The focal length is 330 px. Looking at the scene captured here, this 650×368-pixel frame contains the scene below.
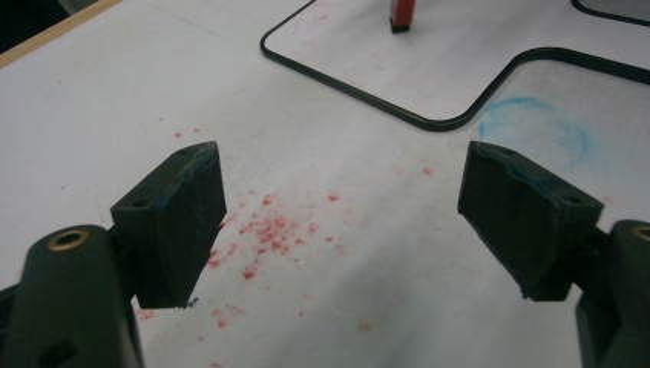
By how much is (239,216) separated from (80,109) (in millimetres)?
174

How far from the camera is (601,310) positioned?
0.066 meters

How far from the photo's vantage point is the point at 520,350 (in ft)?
0.362

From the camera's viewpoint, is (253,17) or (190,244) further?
(253,17)

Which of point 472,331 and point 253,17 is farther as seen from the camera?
point 253,17

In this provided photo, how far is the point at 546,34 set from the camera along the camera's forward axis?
0.188m

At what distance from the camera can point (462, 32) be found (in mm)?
203

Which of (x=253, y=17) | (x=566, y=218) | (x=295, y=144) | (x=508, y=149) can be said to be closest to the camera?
(x=566, y=218)

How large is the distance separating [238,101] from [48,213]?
12.5 centimetres

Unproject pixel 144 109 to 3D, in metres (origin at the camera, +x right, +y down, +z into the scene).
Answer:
(-0.123, -0.051, 0.226)

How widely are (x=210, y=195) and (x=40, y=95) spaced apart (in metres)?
0.264

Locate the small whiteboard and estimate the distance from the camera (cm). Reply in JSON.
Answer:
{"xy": [334, 203], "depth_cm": 15.6}

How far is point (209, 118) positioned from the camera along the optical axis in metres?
0.208

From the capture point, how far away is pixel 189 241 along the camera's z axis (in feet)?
0.277

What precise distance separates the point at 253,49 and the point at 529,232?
22.1cm

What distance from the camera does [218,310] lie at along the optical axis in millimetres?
137

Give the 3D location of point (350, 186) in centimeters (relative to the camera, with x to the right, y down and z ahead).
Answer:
(1.2, 0.1, 16.0)

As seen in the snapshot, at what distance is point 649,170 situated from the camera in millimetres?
137

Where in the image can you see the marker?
(402, 14)
